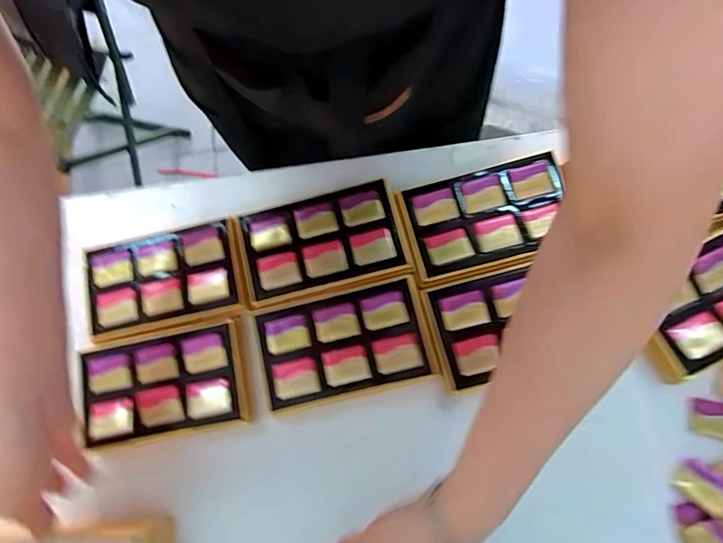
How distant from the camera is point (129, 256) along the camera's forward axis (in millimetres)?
468

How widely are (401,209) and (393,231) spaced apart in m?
0.02

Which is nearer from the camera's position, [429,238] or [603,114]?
[603,114]

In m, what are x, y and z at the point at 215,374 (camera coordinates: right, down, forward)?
(-0.144, 0.101, 0.432)

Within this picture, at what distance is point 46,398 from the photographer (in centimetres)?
31.3

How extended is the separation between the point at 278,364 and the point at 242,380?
0.04 m

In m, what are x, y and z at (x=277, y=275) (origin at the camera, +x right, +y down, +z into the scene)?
(-0.087, 0.004, 0.454)

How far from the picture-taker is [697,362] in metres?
0.41

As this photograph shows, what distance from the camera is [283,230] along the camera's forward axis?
46.0 cm

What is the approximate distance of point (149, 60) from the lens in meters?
1.05

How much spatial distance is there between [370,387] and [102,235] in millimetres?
345

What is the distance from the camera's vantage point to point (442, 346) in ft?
1.41

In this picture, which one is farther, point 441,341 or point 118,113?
point 118,113

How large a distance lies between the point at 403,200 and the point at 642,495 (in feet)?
1.17

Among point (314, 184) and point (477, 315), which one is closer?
point (477, 315)

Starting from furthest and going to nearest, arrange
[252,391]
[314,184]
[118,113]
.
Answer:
[118,113]
[314,184]
[252,391]

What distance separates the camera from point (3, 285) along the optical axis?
298 mm

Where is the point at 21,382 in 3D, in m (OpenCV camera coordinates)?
(-0.241, 0.079, 0.304)

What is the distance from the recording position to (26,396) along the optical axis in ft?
1.00

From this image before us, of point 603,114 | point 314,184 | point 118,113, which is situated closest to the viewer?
point 603,114

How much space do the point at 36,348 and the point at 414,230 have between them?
1.105 ft

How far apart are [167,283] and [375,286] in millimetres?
215

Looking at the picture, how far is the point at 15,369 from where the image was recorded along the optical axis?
11.90 inches
